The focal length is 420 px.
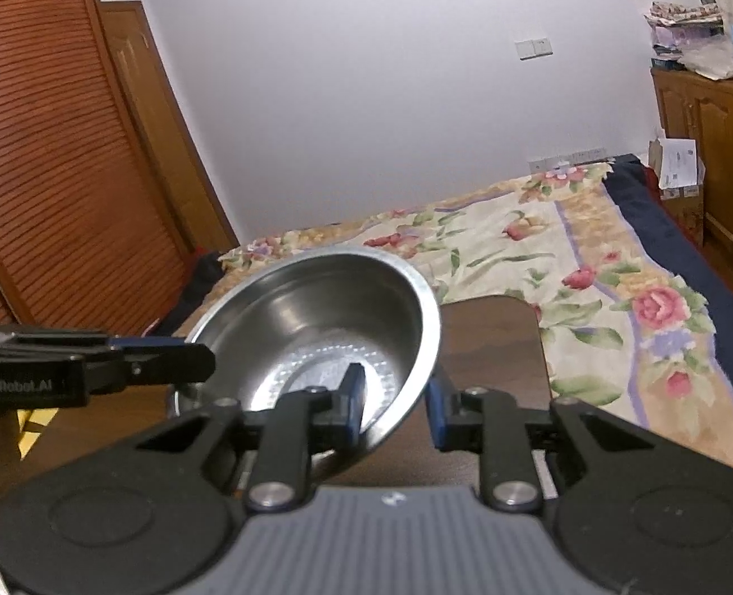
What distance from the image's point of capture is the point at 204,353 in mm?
184

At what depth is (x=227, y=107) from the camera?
6.771 feet

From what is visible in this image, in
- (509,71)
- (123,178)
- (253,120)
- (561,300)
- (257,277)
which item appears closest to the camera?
(257,277)

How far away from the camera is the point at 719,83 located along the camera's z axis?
2.876 feet

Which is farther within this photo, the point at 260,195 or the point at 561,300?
the point at 260,195

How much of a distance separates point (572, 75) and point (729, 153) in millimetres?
875

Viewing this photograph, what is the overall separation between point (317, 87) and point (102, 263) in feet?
4.541

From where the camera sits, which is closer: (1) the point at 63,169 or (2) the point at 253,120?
(1) the point at 63,169

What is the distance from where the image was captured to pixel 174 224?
1377 millimetres

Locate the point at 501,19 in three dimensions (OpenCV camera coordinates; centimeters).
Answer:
(60.5, -128.2, 152.0)

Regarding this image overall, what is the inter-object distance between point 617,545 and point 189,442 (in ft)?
0.282

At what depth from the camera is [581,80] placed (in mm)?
1576

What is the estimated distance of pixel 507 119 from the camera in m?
1.783

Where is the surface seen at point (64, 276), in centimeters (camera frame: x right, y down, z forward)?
(-86.3, -4.6, 94.9)

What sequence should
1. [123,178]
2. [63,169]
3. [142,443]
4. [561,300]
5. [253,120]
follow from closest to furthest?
[142,443] → [561,300] → [63,169] → [123,178] → [253,120]

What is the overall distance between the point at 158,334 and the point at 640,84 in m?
2.289

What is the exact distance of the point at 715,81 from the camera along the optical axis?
35.50 inches

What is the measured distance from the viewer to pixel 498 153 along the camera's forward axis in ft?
6.196

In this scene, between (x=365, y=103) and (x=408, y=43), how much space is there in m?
0.376

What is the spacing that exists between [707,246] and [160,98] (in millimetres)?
2883

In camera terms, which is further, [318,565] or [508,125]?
[508,125]

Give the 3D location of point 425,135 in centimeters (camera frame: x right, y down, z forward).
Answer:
(28.8, -80.0, 192.9)

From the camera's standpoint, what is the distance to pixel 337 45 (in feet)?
5.781
